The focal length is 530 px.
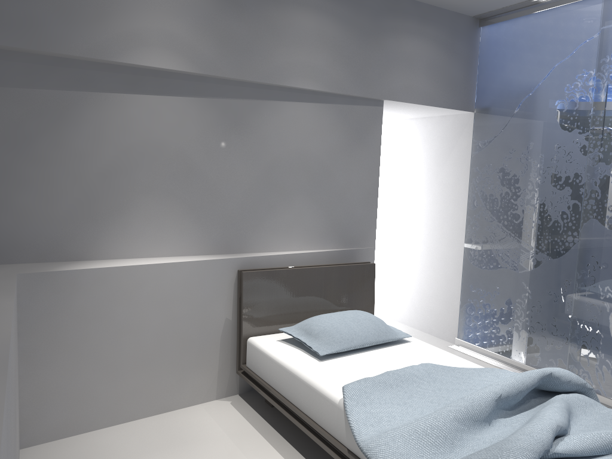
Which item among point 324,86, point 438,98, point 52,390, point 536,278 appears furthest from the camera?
point 438,98

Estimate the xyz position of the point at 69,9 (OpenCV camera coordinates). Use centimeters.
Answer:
(-121, -113, 272)

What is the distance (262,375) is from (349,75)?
2.09m

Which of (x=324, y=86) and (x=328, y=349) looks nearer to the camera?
(x=328, y=349)

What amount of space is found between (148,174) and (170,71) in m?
0.62

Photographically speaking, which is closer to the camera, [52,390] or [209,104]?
[52,390]

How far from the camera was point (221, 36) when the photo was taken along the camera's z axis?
3.17 metres

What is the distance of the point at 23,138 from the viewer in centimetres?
276

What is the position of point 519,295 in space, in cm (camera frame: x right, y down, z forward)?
(163, 50, 404)

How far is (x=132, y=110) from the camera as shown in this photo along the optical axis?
3.02 metres

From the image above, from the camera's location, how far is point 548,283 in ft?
12.6

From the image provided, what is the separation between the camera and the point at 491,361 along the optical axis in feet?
13.9

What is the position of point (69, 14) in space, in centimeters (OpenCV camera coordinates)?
(-121, -110, 272)

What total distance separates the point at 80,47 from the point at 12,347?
1.68 m

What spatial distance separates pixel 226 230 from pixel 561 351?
8.18ft

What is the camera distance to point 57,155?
2854 mm

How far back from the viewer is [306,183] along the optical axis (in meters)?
3.67

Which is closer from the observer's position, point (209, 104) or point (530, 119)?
point (209, 104)

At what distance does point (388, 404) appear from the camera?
2302mm

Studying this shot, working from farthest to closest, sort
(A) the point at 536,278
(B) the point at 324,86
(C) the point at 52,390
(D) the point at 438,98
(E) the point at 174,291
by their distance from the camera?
(D) the point at 438,98
(A) the point at 536,278
(B) the point at 324,86
(E) the point at 174,291
(C) the point at 52,390

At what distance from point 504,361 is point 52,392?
10.5 ft

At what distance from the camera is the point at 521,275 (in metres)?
4.02

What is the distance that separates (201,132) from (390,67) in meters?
1.53
